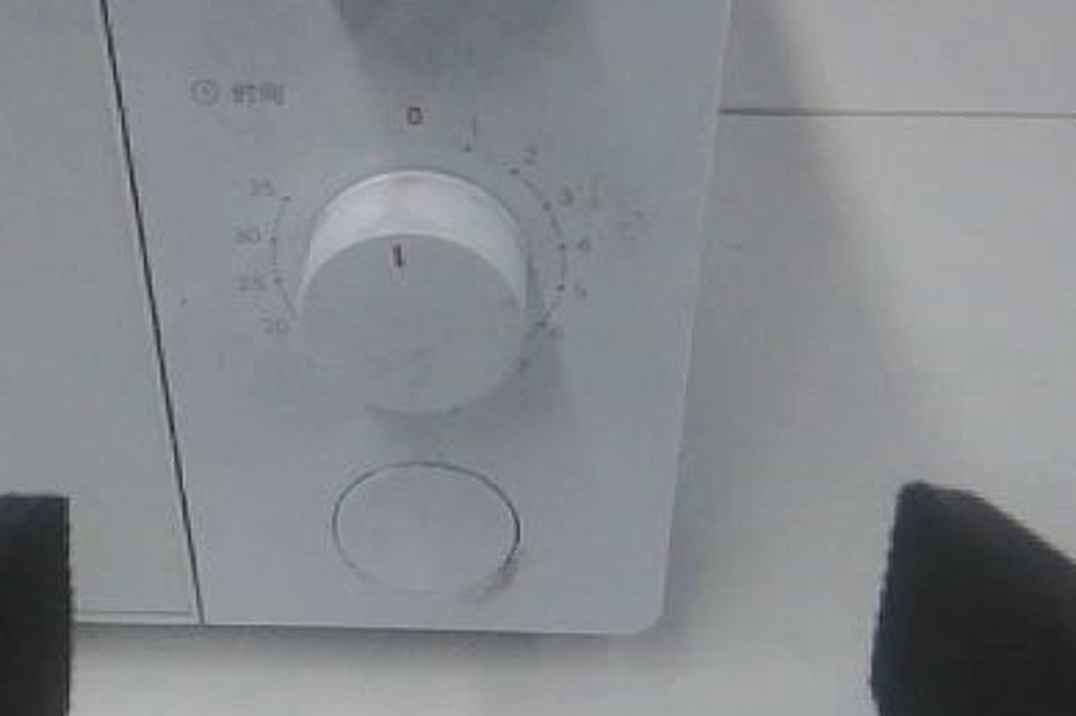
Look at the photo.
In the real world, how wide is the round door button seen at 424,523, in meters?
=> 0.035 m.
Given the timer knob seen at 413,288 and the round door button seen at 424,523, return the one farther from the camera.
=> The round door button.
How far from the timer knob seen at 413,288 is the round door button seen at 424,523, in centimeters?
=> 6.5 cm.
